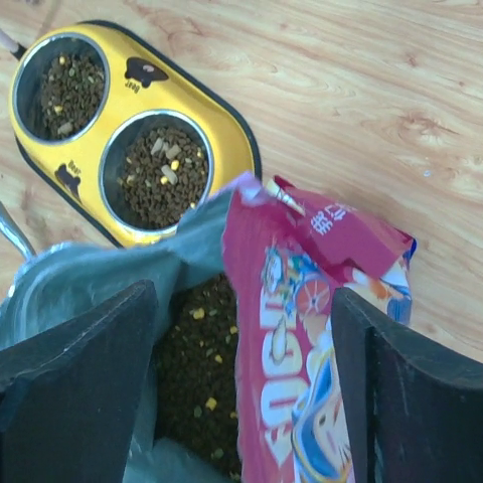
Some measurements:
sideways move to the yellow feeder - Left by 4 in
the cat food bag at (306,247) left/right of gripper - Right
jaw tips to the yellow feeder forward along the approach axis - 14 in
